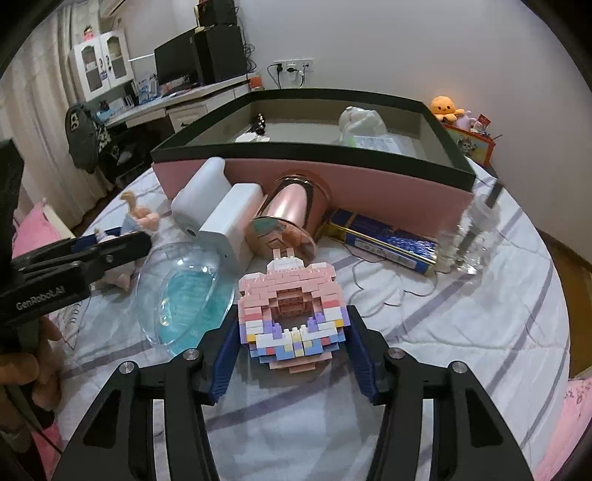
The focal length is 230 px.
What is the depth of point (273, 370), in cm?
10.5
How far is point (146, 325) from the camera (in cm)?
12.4
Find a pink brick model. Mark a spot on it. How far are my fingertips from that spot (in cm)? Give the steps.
Where the fingertips would meet: at (293, 316), depth: about 12.9 cm
Pink brick model: at (292, 293), depth: about 10.7 cm
Forward = object depth - fingertip depth = 10.7 - 12.9 = -2.2 cm
Right of the fingertips: about -0.1 cm
Down from the fingertips: about -1.8 cm
Distance = sqrt(forward^2 + right^2 + down^2) = sqrt((-2.2)^2 + (-0.1)^2 + (-1.8)^2) = 2.8 cm
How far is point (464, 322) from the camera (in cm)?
10.6
